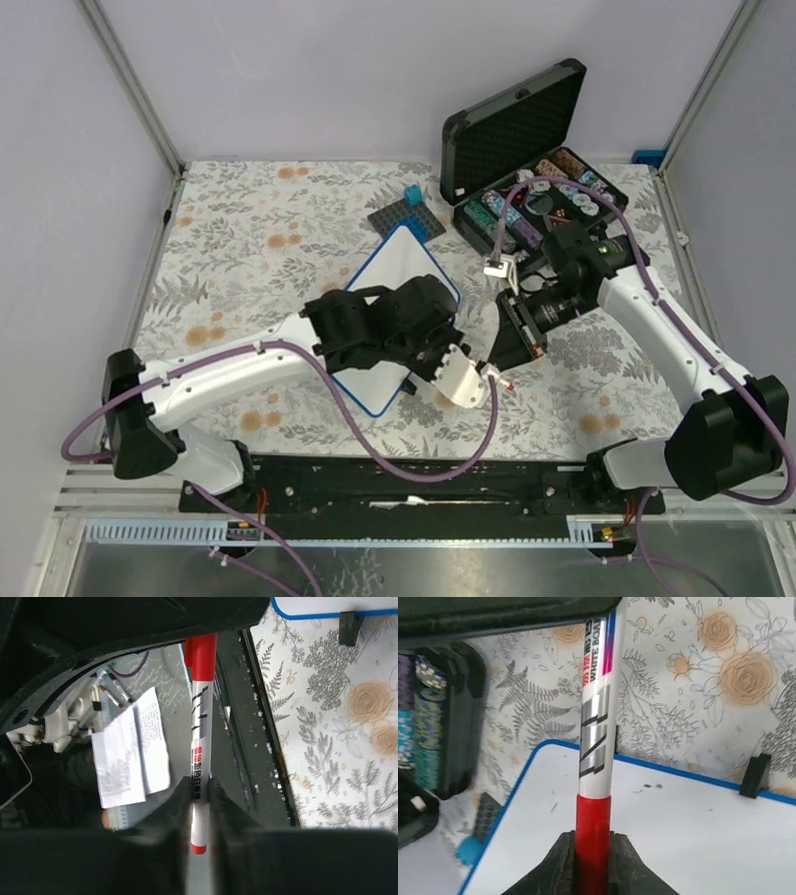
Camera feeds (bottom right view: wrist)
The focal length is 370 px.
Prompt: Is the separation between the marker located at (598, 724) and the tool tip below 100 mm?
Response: yep

